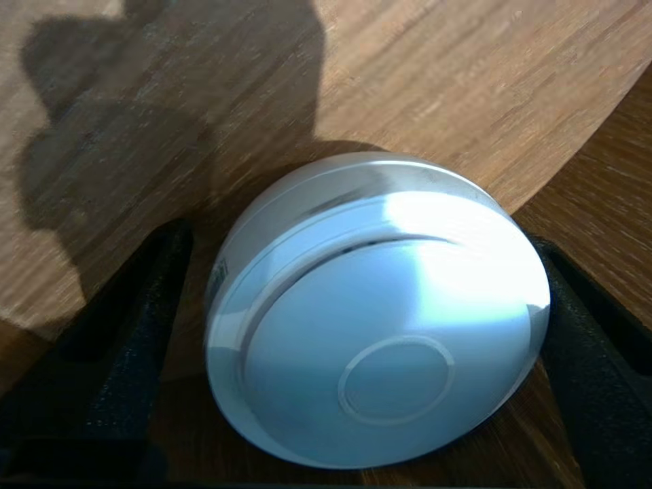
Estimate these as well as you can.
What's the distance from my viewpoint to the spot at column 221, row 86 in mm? About 116 mm
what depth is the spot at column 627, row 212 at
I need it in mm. About 133 mm
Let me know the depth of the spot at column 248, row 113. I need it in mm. About 121 mm
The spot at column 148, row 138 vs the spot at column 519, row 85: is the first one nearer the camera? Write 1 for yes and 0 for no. 1
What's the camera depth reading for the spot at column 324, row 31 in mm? About 116 mm
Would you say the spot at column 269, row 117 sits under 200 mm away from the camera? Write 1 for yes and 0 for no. 1
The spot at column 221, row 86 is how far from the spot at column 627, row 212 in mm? About 122 mm
